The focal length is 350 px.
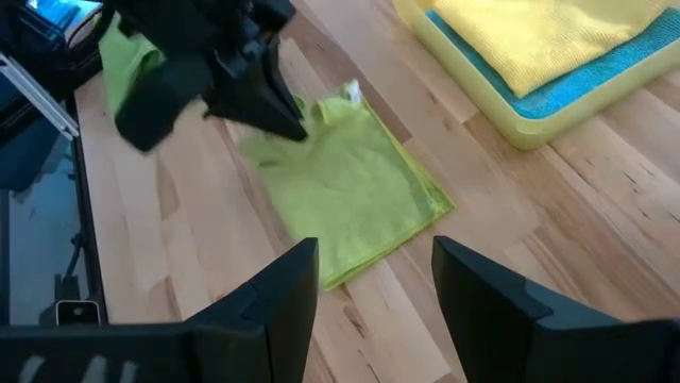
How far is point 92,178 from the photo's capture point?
481 mm

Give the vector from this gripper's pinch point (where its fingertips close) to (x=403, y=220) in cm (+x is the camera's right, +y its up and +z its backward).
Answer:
(4.3, -0.7, -20.8)

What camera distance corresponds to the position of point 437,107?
13.59 inches

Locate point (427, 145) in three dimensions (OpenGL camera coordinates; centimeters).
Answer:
(8.0, 4.6, -33.5)

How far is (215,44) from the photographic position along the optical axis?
201mm

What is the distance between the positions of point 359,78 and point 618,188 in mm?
266

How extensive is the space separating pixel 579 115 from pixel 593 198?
67mm

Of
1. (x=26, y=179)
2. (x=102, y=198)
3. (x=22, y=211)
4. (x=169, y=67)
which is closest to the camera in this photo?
(x=169, y=67)

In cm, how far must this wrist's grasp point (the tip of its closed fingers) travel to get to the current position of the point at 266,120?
17.8

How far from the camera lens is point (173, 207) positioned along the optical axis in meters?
0.413

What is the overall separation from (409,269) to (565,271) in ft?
0.394

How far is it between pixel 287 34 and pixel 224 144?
0.168 metres

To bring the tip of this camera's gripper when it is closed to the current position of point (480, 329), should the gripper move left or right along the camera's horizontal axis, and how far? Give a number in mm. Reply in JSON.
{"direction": "right", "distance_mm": 19}

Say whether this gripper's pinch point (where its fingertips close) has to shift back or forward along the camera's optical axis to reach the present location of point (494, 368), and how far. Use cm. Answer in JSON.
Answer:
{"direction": "back", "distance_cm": 3.9}

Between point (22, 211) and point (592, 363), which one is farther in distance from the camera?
point (22, 211)

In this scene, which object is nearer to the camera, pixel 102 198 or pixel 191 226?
pixel 191 226

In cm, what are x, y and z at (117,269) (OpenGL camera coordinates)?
(-27.4, -9.3, -41.0)

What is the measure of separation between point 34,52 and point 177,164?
347mm

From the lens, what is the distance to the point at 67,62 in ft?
1.819

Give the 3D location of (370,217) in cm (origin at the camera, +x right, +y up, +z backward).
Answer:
(2.4, -2.4, -32.9)

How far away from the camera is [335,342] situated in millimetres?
301

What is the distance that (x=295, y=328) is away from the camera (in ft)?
0.251

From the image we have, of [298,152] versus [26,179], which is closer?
[298,152]

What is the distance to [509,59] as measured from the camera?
0.301 meters

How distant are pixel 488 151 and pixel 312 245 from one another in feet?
0.857

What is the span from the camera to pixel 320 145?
1.232 feet

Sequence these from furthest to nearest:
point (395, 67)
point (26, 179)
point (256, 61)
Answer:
point (26, 179) > point (395, 67) > point (256, 61)
